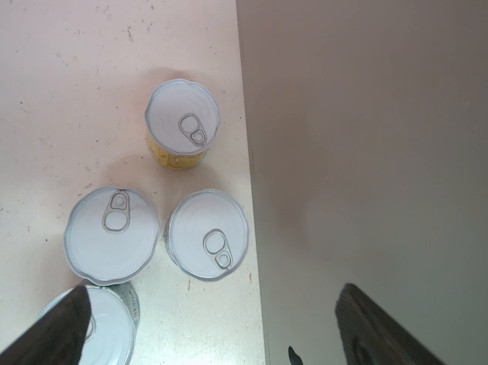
[request] How far away from the viewer does the white-lidded can at column 208, row 225 sit, in cm? Format: JSON
[reply] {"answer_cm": 23.4}
[request] will need to grip the white-lidded can at column 208, row 225, how wide is it
Report lengths in cm. Format: JSON
[reply] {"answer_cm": 7.3}
